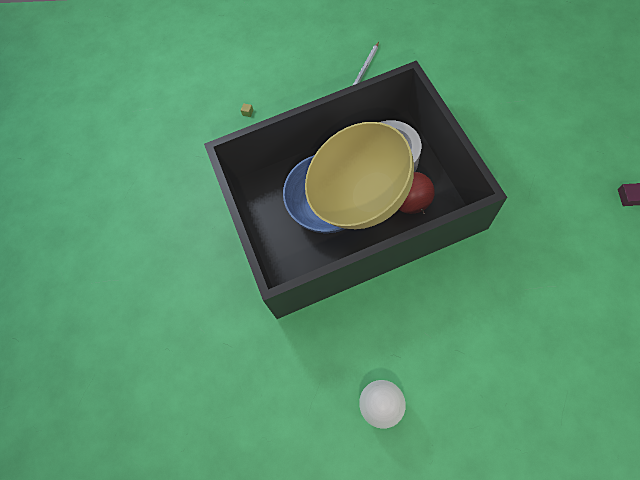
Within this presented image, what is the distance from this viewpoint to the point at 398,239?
2.314 ft

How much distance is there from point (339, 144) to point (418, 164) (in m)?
0.174

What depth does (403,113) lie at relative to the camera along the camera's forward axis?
0.931 m

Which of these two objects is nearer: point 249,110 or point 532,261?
point 532,261

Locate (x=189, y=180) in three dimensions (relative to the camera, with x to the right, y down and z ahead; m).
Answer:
(-0.254, -0.116, 0.917)

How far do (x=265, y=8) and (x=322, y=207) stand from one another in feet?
1.876

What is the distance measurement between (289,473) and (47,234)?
625 mm

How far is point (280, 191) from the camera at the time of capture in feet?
2.912

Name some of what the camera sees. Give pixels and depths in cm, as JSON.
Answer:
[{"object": "bowl", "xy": [360, 176], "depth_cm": 81.8}, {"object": "ball", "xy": [382, 404], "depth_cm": 66.7}]

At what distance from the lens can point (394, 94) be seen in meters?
0.871

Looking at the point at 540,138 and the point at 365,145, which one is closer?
the point at 365,145

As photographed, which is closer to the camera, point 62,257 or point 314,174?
point 314,174

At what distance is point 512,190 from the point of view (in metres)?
0.851

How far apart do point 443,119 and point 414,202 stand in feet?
0.485

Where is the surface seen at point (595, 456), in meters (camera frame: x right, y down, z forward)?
(0.398, 0.312, 0.680)

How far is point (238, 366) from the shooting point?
0.772m

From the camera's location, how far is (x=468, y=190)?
2.656 ft

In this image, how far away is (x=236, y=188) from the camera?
2.946ft
